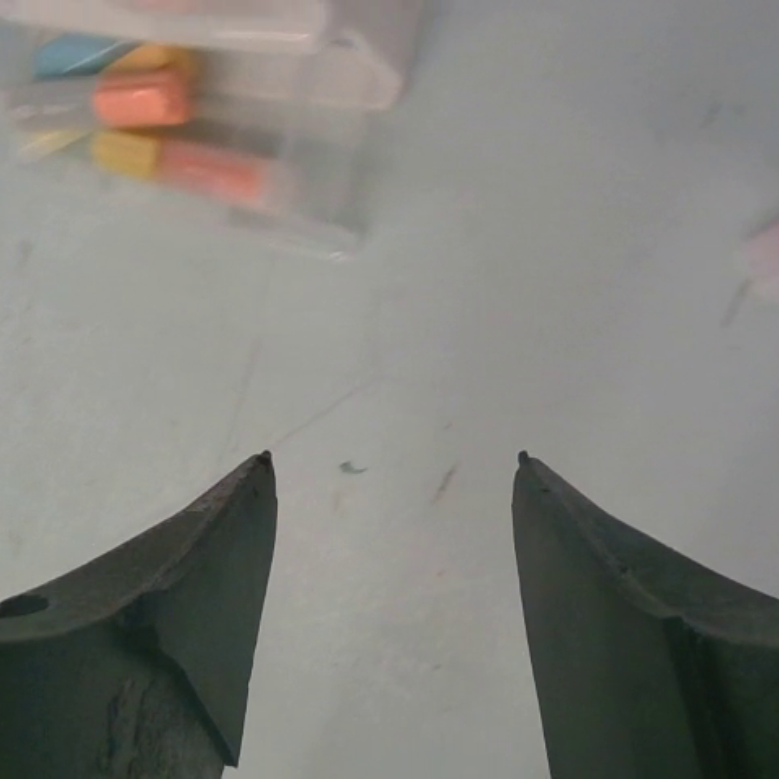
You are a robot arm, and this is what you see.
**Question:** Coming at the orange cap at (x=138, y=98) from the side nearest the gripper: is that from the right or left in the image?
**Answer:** right

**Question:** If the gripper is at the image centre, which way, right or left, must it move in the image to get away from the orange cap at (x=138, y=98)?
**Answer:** right

